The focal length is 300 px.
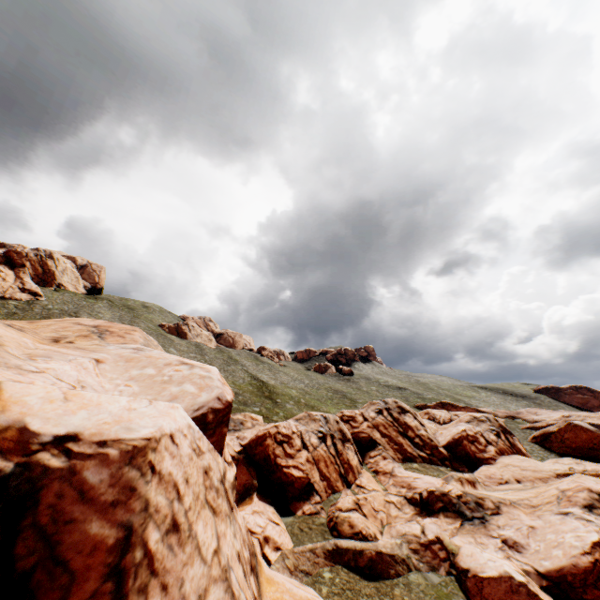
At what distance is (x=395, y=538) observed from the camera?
25.2m

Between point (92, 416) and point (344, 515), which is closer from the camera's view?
point (92, 416)

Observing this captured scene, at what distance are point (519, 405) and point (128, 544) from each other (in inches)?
3859

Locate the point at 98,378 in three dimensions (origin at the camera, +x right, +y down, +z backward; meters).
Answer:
(-9.30, 3.62, -13.88)

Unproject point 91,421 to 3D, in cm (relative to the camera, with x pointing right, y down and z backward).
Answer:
(-544, 317, -783)

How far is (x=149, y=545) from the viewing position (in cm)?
665

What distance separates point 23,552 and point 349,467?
34.4m

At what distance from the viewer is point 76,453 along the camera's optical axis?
6.87 meters

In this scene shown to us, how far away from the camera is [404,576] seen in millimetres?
22078

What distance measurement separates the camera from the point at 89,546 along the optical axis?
6.11 m

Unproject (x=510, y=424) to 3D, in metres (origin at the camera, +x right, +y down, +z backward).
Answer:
(44.48, 26.25, -63.41)

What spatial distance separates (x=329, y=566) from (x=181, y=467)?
2123 centimetres

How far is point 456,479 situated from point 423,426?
1416 cm

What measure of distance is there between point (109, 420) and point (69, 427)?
0.92 meters

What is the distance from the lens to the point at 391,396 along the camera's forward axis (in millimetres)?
77188

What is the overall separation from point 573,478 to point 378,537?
20403mm

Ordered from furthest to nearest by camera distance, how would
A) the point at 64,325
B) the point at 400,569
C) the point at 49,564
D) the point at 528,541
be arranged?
the point at 528,541 > the point at 400,569 > the point at 64,325 > the point at 49,564

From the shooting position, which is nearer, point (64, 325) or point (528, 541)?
point (64, 325)

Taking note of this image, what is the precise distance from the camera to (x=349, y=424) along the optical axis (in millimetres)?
45938

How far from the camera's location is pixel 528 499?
29.1 meters

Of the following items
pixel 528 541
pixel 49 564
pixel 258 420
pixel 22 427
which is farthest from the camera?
pixel 258 420

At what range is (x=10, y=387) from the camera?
7520 mm

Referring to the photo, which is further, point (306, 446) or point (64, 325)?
point (306, 446)
